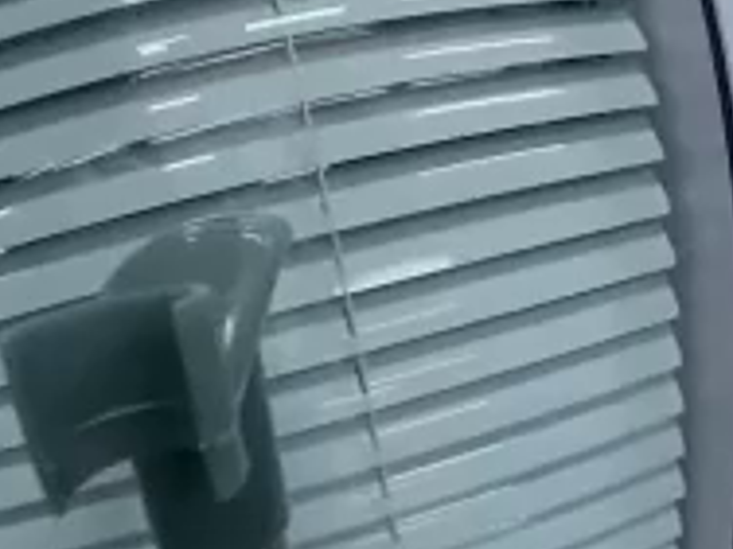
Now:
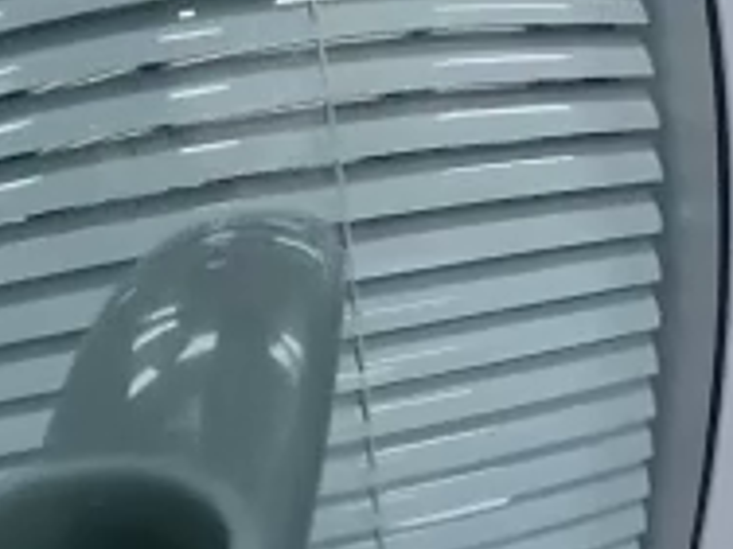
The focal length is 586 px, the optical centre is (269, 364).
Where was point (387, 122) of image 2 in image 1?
[367, 121]
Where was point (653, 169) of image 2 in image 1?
[653, 149]
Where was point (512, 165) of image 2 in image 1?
[507, 154]
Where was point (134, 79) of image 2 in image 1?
[102, 94]
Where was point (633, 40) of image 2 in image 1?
[619, 15]
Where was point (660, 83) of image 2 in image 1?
[653, 57]
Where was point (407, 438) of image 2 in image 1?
[421, 460]
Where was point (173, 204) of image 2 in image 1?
[153, 223]
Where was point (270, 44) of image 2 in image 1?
[237, 46]
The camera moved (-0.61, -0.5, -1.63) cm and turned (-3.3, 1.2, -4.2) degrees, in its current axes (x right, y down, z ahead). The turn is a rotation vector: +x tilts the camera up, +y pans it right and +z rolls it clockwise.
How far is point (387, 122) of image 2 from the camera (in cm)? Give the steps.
Same point in image 1: (367, 121)
Lens distortion: too large to triangulate
Depth by eye ≈ 21.6 cm
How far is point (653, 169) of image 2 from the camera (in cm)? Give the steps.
Same point in image 1: (653, 149)
Lens distortion: too large to triangulate
Depth by eye ≈ 22.8 cm
